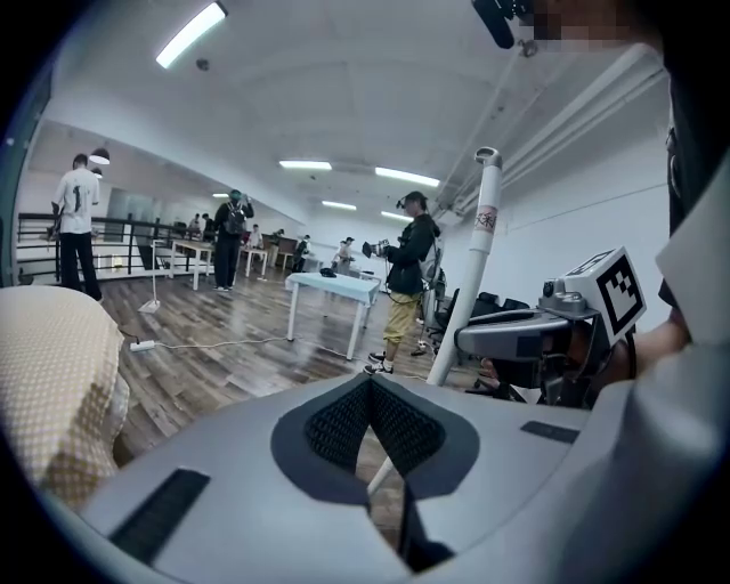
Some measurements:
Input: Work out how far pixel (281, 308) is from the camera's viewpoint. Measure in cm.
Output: About 262.5 cm.
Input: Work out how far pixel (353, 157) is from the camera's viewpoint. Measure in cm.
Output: About 352.8 cm.
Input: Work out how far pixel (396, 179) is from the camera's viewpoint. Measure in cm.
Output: About 409.2 cm.
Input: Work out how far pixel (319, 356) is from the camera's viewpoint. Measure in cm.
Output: About 165.5 cm.
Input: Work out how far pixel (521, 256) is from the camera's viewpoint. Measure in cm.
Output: About 191.7 cm.
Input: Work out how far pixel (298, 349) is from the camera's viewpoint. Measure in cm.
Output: About 166.8 cm.
